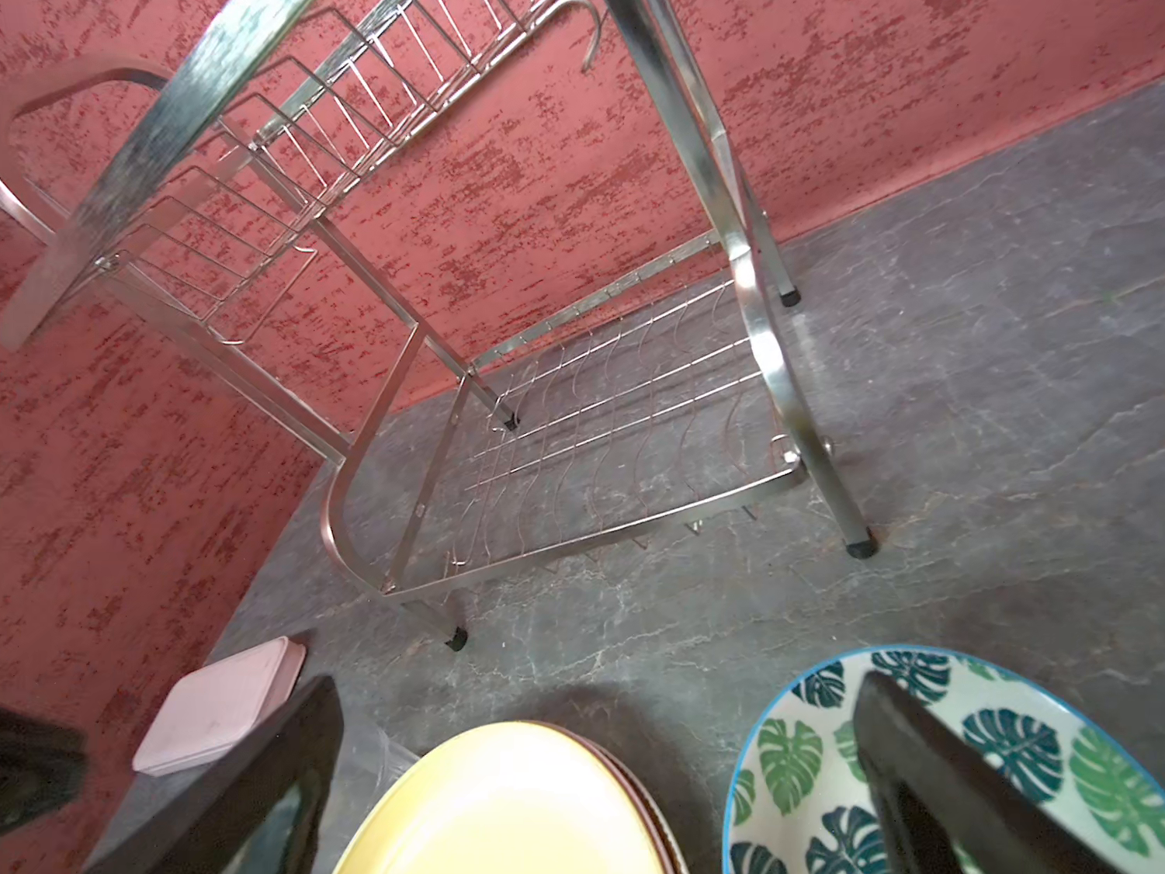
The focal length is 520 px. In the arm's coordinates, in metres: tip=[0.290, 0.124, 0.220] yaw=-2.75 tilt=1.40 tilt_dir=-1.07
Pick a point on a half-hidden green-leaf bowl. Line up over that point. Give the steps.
Half-hidden green-leaf bowl: pixel (802, 837)
Spot straight below the gripper: below the image
Error right in the image ≈ -0.006 m
Error up in the image ≈ 0.013 m
Image right, in the arm's axes = (cos(yaw), sin(yaw)) = (cos(-2.75), sin(-2.75)) = (-0.924, -0.382)
Image up, in the arm's axes = (-sin(yaw), cos(yaw)) = (0.382, -0.924)
Move = error right * image right + error up * image up = -0.006 * (-0.924, -0.382) + 0.013 * (0.382, -0.924) = (0.011, -0.010) m
New position = tip + move = (0.290, 0.124) + (0.011, -0.010) = (0.301, 0.114) m
Length of the move = sqrt(0.011^2 + (-0.010)^2) = 0.015 m
Already lined up (within 0.02 m)? 0.015 < 0.02, so yes
